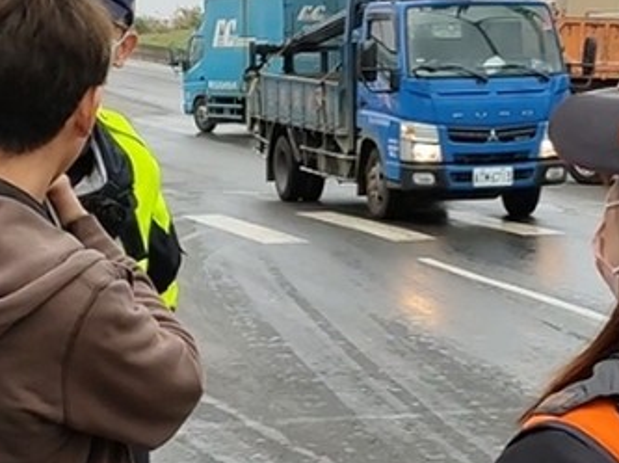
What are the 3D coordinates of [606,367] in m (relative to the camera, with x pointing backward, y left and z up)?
(-1.46, -0.33, -0.15)

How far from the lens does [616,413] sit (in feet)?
4.57

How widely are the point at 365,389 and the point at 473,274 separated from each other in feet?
12.9

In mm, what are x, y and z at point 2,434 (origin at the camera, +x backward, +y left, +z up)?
(-1798, 416, -275)

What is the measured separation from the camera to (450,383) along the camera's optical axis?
754 cm

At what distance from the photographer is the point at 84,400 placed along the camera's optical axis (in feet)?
5.91

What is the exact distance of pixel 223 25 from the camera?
27113mm

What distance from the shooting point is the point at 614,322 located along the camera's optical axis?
5.20 feet

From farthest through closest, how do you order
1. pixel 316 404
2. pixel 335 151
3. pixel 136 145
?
pixel 335 151 > pixel 316 404 > pixel 136 145

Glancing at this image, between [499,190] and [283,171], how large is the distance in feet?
12.3

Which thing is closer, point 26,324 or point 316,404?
point 26,324

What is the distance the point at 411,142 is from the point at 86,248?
12.1 meters

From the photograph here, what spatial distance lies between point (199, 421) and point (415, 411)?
3.73 ft

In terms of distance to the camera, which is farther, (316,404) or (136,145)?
(316,404)

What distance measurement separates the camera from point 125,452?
1.95 meters

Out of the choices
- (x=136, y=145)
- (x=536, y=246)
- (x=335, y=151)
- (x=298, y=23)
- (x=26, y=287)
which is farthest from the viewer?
(x=298, y=23)

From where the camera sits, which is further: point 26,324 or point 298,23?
point 298,23

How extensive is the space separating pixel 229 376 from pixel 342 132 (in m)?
7.93

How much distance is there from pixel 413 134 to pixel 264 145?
4754 millimetres

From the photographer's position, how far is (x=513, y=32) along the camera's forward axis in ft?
47.6

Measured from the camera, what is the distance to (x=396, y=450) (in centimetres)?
627

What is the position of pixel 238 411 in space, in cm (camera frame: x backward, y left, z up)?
(-707, 38, -97)

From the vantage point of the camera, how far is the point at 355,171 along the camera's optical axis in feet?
50.5
